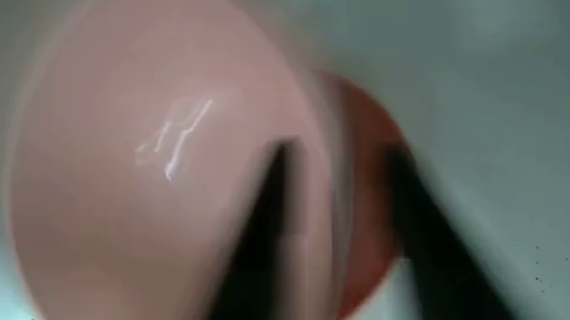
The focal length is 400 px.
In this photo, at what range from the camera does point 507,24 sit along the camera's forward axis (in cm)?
20.8

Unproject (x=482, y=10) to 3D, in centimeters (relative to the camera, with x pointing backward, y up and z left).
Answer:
(-21.9, 8.6, -11.3)

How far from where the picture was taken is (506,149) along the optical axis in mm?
167

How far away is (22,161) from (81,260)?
0.150ft

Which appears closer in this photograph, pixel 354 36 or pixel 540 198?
pixel 540 198

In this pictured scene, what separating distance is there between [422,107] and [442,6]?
3.15 inches

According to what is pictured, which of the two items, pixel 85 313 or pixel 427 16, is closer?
pixel 85 313

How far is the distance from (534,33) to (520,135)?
7.1 cm

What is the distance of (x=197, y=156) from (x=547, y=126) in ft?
0.512

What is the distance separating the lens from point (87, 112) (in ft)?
0.554

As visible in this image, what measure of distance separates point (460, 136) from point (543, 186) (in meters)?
0.040

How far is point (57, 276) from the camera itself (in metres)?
0.158

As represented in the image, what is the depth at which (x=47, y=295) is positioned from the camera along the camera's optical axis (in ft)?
0.507

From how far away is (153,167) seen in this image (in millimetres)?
173

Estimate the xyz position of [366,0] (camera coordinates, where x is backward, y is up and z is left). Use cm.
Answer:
(-24.0, 9.9, -5.0)

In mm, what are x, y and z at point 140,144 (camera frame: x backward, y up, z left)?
(-173, 6, 62)

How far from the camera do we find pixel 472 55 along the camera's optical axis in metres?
0.202

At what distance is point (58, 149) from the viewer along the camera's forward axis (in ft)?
0.544

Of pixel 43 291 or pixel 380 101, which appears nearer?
pixel 43 291

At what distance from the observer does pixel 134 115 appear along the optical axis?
173 millimetres

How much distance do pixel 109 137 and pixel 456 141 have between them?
0.153 m
